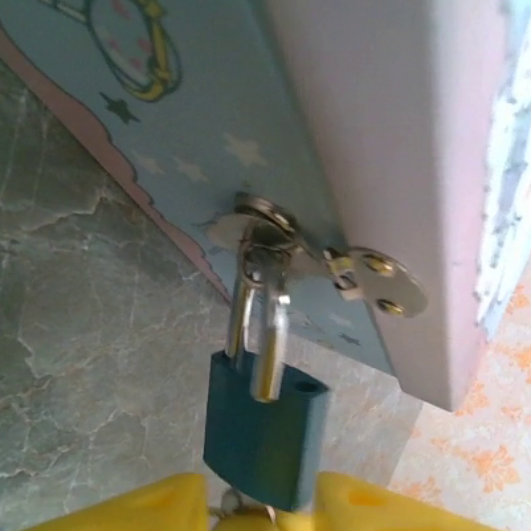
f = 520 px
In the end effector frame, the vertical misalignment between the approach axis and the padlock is 1.4 centimeters up.
